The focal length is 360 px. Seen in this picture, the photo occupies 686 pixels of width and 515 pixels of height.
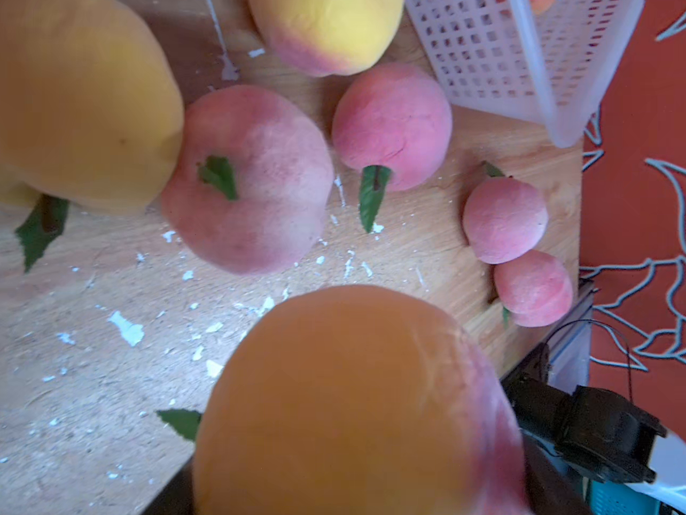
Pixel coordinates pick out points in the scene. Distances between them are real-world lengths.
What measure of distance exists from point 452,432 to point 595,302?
0.756m

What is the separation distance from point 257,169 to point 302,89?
110 mm

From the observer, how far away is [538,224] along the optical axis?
1.036ft

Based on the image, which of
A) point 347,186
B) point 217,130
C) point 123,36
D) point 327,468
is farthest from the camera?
point 347,186

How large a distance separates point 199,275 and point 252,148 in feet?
0.303

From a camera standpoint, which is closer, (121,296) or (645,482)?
(121,296)

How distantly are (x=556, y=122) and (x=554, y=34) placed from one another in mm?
147

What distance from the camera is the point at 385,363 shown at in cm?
7.1

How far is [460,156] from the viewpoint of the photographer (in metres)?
0.344

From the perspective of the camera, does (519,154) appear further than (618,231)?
No

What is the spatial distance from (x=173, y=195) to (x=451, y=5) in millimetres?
205

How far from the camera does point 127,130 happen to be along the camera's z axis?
0.113 m

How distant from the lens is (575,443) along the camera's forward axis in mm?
399

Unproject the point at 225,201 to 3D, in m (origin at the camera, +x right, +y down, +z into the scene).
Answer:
(-0.047, -0.021, 0.144)

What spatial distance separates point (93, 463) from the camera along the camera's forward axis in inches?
7.32

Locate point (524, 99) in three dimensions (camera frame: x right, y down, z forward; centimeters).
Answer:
(12.3, -10.0, 23.8)

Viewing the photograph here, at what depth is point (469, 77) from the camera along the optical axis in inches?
10.42

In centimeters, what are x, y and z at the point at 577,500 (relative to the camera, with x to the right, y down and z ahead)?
(4.7, 4.6, 7.1)

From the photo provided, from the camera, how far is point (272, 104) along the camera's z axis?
0.150 m

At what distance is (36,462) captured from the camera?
0.562 feet

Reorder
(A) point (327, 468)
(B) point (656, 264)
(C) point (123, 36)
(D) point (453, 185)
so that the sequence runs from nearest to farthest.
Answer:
(A) point (327, 468), (C) point (123, 36), (D) point (453, 185), (B) point (656, 264)

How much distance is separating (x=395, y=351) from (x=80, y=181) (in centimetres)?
10.4
